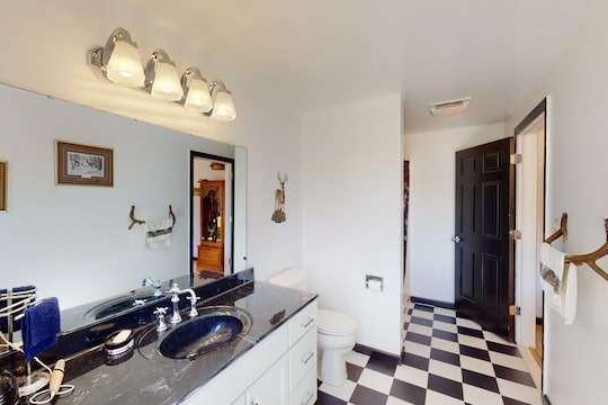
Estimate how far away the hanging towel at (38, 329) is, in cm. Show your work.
Edge pixels: (55, 297), (27, 362)
Real size: about 20.8 cm
Apparent size = sqrt((55 - 27)^2 + (362 - 297)^2) = 71 px
Focal length: about 280 px
Distance = focal length * real size / apparent size = 280 * 20.8 / 71 = 82.0 cm
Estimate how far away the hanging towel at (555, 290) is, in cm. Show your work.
Edge pixels: (566, 253), (565, 324)
Real size: about 34.5 cm
Apparent size = sqrt((566 - 565)^2 + (324 - 253)^2) = 71 px
Distance = focal length * real size / apparent size = 280 * 34.5 / 71 = 136.1 cm
